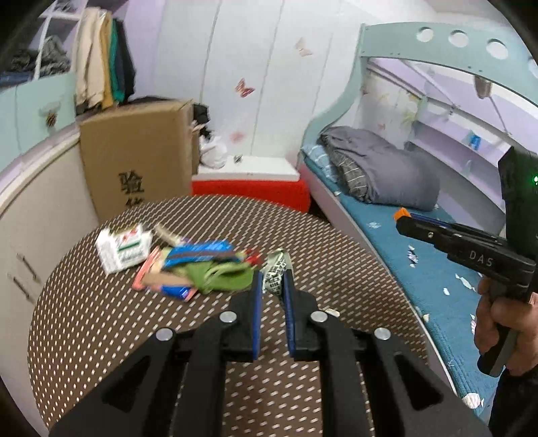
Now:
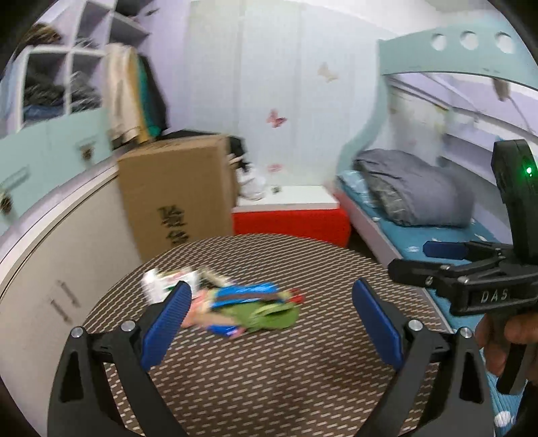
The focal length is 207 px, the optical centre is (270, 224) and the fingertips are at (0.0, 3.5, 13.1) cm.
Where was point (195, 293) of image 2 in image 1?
[148, 253]
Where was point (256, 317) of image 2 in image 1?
[210, 278]
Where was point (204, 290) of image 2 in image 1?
[158, 249]
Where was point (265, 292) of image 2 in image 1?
[221, 251]
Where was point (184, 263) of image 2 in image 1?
[139, 224]
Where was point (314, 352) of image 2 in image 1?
[270, 316]
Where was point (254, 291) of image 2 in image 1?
[209, 249]
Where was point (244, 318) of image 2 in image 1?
[197, 278]
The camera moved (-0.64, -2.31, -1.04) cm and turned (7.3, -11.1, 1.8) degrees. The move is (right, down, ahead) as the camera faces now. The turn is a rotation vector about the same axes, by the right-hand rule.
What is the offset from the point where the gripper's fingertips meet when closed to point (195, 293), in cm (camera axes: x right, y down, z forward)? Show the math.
Same point in image 1: (148, 253)
Lens distortion: too large to triangulate
Depth by eye ~ 26.7 cm
Right of the camera ~ -10.5 cm
Down from the camera ~ 9.6 cm
From the fingertips = (right, down, depth) - fingertips = (-10.5, 9.6, 26.7) - (0.0, 3.5, 13.1) = (-10.5, 6.1, 13.6) cm
Between the fingers? no
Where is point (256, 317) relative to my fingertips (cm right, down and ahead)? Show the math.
Same point in image 1: (210, 278)
Lens distortion: too large to triangulate
Depth by eye ~ 23.6 cm
Right of the camera ~ -1.7 cm
Down from the camera ~ 11.4 cm
From the fingertips = (right, down, depth) - fingertips = (-1.7, 11.4, 23.6) - (0.0, 3.5, 13.1) = (-1.7, 7.9, 10.5) cm
Between the fingers? no
